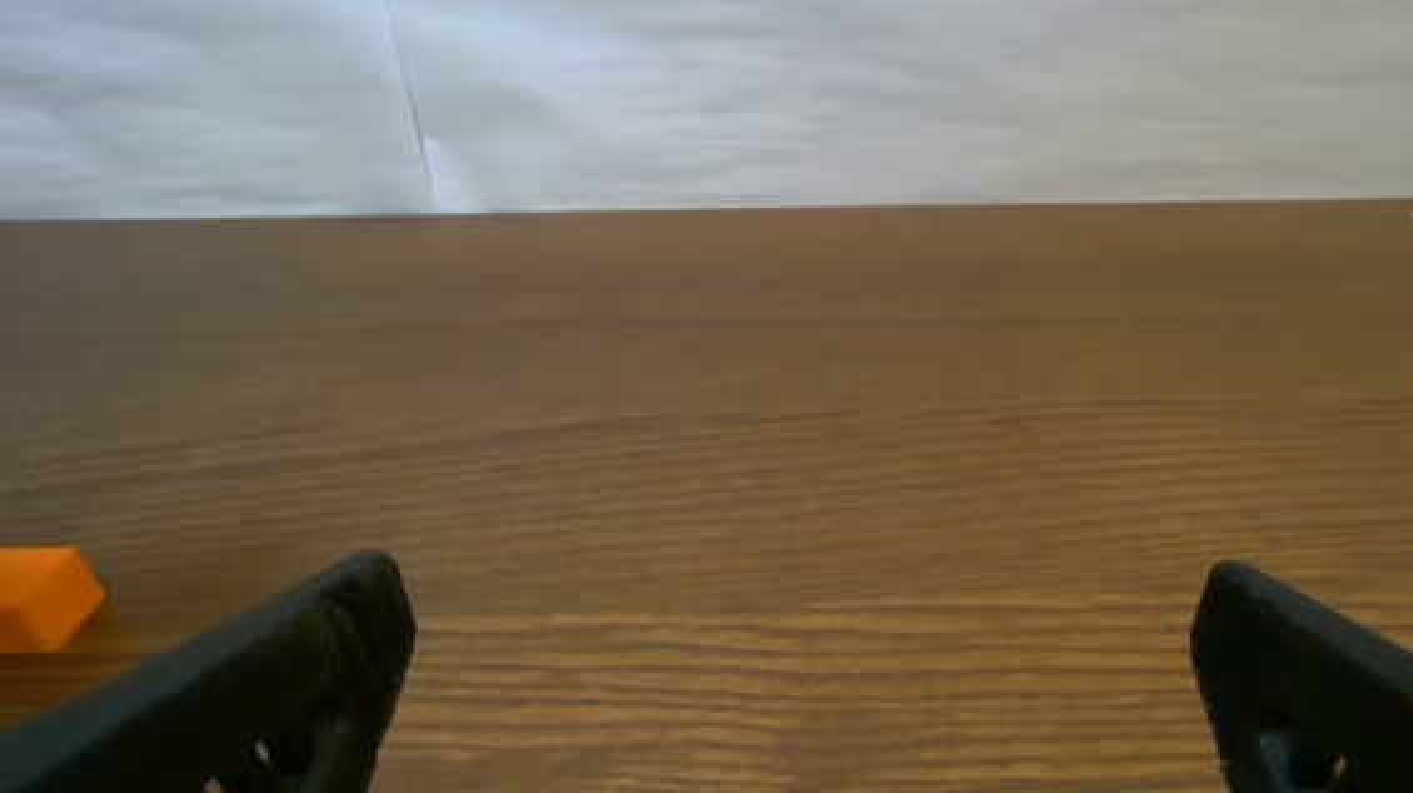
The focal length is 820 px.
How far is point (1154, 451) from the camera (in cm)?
39.1
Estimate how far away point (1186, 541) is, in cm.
34.2
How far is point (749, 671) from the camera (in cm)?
29.0
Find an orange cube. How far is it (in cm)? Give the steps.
Pixel: (46, 599)
Endpoints: (52, 546), (52, 651)
Apparent size = 651 - 546 = 105 px
Real size ≈ 3.7 cm
Depth = focal length × real size / apparent size = 820 × 3.7 / 105 = 28.9 cm
